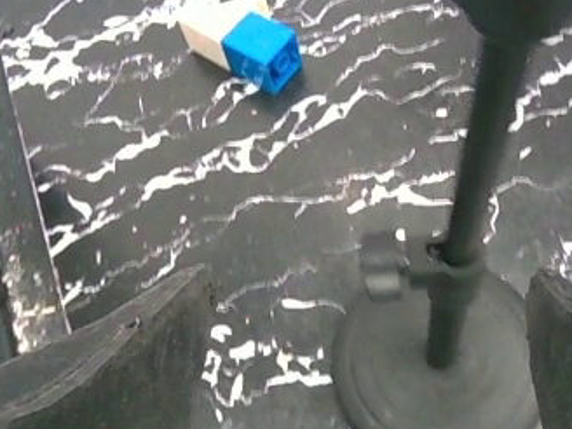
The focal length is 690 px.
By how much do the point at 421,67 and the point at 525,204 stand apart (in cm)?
12.1

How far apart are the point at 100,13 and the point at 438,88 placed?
0.845 feet

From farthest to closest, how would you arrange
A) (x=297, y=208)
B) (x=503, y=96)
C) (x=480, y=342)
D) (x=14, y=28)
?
(x=14, y=28)
(x=297, y=208)
(x=480, y=342)
(x=503, y=96)

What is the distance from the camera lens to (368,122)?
43.9 centimetres

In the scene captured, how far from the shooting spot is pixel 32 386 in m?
0.088

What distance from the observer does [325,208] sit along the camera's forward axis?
0.417 m

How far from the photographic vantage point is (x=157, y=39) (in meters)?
0.500

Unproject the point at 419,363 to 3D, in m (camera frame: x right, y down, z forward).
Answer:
(0.069, 0.077, 0.349)

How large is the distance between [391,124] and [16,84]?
0.266 meters

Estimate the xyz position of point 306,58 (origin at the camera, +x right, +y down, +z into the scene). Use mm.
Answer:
(15, -108, 471)

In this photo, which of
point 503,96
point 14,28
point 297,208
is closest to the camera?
point 503,96

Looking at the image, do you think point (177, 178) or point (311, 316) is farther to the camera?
point (177, 178)

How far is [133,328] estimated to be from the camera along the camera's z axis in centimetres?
11.0

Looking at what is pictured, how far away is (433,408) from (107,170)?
0.834ft

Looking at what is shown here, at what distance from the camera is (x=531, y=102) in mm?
427

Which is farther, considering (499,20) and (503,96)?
(503,96)

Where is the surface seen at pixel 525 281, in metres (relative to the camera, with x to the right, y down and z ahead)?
(0.136, 0.038, 0.375)

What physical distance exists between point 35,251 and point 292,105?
18.3 cm

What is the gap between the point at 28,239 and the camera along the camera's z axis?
0.444m

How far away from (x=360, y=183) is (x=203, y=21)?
15.2 centimetres

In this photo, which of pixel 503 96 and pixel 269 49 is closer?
pixel 503 96

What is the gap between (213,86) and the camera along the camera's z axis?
47.2cm

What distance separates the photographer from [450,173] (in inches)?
16.27
